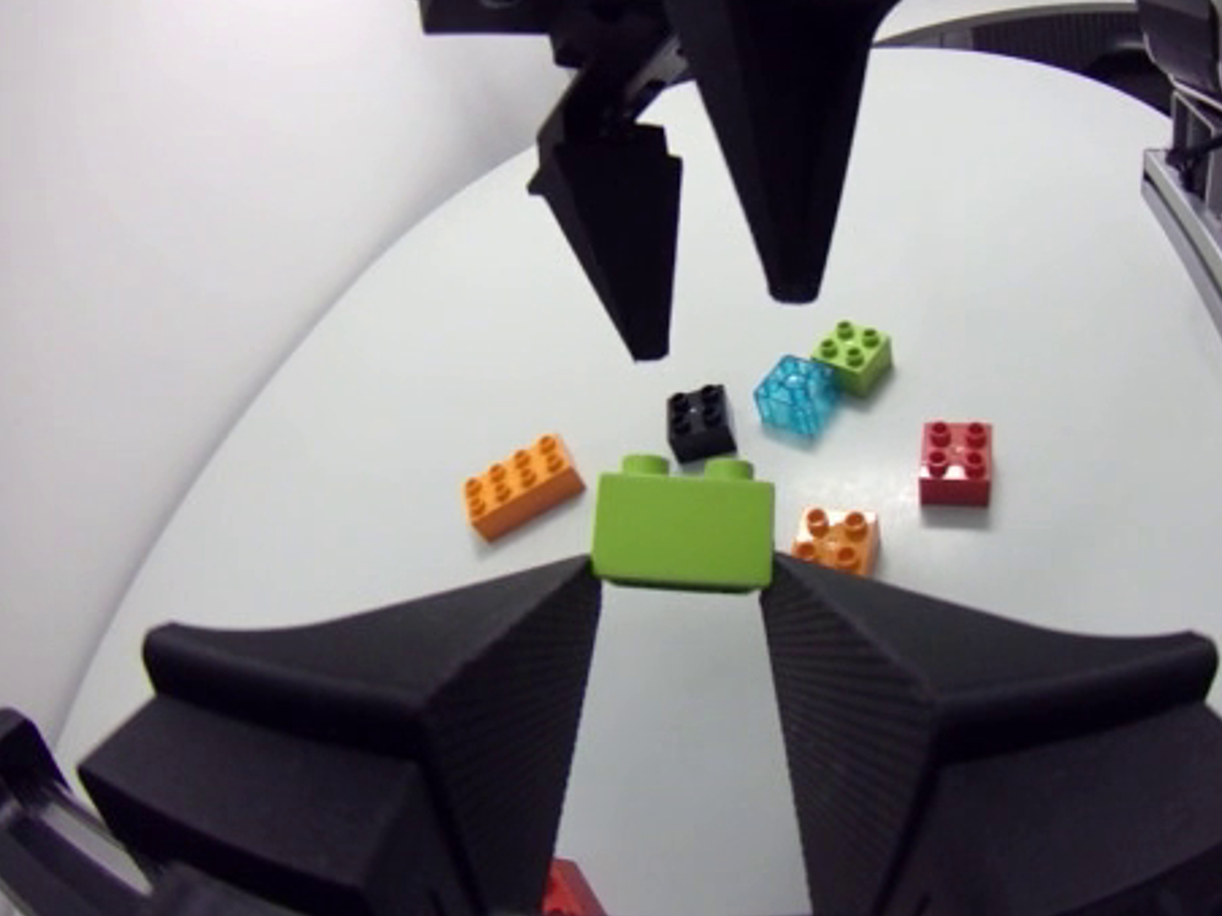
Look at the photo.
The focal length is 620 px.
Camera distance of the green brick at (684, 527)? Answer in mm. 107 mm.
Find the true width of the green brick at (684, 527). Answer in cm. 2.1 cm.
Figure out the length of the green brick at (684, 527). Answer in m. 0.032 m.
